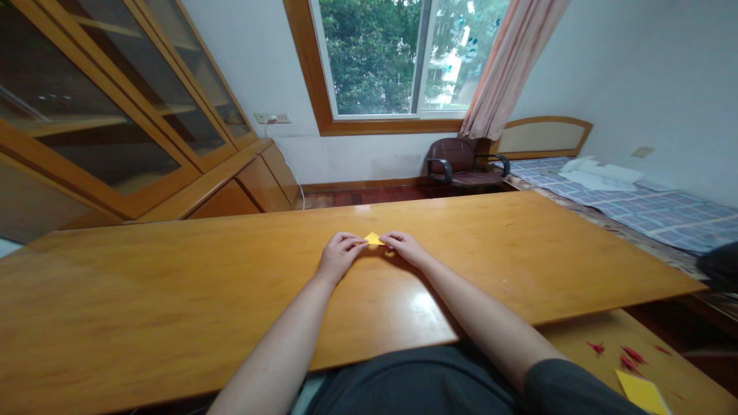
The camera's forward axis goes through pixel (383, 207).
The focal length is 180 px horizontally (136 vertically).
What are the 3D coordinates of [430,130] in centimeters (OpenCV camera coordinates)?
(43.2, -94.8, 166.3)

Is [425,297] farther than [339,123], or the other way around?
[339,123]

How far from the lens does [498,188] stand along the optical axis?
1.856 m

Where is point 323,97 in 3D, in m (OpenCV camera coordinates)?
(-0.443, -1.079, 1.327)

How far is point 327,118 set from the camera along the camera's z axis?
1.443 m

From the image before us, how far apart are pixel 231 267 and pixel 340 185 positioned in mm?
1663

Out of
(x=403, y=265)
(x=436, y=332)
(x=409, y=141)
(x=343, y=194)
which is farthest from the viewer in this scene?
(x=343, y=194)

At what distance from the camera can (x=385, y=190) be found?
78.69 inches

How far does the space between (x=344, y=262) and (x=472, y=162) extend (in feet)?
6.068

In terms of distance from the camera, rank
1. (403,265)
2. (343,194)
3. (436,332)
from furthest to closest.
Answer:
(343,194), (403,265), (436,332)

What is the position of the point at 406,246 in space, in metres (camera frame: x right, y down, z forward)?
(0.051, 0.119, 0.413)

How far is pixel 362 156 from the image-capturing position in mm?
1773

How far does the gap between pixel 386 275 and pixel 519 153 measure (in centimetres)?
217.8

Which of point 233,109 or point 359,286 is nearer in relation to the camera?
point 359,286

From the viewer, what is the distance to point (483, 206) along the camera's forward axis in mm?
641

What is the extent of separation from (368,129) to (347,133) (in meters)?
0.181

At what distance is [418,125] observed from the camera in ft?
5.329

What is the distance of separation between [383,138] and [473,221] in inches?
57.32

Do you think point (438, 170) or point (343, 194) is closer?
point (438, 170)

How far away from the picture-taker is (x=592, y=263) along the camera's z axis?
1.469 feet

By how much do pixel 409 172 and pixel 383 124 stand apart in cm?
67.9

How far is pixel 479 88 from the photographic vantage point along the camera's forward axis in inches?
55.37

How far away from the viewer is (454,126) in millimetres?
1653
